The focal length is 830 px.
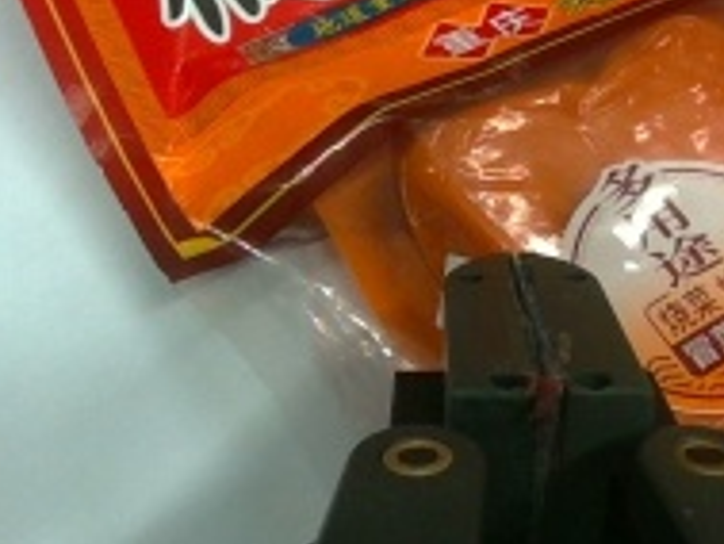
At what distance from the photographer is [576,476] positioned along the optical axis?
74 millimetres

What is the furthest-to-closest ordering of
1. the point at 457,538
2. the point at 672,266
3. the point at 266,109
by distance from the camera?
the point at 266,109 > the point at 672,266 > the point at 457,538

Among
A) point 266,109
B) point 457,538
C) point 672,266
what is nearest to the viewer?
point 457,538

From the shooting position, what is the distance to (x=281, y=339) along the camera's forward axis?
0.370 feet

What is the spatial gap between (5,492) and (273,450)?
0.036 metres

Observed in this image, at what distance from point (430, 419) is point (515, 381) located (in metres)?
0.011

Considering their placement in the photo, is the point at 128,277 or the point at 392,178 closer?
the point at 392,178

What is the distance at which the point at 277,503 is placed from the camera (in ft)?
0.378

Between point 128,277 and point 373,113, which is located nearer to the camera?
point 373,113

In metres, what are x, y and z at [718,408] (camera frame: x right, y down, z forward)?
(0.038, 0.015, 0.085)

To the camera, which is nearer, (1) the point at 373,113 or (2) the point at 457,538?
(2) the point at 457,538

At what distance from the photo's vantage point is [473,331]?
0.277ft

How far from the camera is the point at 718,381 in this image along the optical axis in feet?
0.283

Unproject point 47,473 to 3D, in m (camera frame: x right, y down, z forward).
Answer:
(-0.043, 0.028, 0.118)

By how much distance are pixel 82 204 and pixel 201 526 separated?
5.5 cm

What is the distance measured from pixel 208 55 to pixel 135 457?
0.057m

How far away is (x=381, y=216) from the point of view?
0.355 ft

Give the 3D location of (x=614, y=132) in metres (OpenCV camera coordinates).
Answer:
(0.031, -0.017, 0.101)

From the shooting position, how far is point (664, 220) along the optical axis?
93mm

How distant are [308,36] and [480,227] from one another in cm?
4.1

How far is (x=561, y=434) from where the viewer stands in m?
0.074

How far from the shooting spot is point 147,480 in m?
0.117

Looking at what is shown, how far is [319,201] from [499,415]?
1.72 inches
